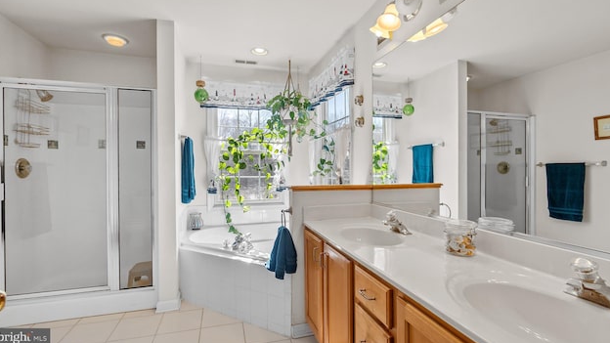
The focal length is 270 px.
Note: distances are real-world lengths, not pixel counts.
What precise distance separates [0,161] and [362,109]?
3123 mm

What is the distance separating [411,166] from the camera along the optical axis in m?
1.82

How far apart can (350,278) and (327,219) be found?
2.55 feet

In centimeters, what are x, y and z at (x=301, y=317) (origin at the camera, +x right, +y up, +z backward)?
(-2, -109, -205)

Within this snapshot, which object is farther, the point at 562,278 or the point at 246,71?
the point at 246,71

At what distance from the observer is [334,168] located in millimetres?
2876

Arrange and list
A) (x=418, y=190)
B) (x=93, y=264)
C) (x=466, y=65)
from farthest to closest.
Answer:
(x=93, y=264) → (x=418, y=190) → (x=466, y=65)

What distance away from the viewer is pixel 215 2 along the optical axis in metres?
2.18

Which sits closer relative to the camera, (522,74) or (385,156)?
(522,74)

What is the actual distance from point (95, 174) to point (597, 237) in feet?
11.1

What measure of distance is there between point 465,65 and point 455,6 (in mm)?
366

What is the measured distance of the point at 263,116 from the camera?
3.70 m

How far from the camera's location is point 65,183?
8.41ft

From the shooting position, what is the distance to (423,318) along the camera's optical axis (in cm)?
81

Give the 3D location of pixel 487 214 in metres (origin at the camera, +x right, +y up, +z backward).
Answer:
(0.86, -0.20, -1.28)

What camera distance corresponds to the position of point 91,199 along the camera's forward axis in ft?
8.48

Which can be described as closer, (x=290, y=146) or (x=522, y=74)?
(x=522, y=74)

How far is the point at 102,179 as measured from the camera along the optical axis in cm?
258

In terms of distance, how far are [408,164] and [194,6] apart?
211cm

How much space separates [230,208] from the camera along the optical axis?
11.5ft

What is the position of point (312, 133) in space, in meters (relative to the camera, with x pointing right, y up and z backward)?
(0.09, 0.46, -3.25)

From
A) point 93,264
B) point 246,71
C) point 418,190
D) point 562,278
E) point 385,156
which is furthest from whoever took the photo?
point 246,71

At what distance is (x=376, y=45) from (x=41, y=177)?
3.18 meters
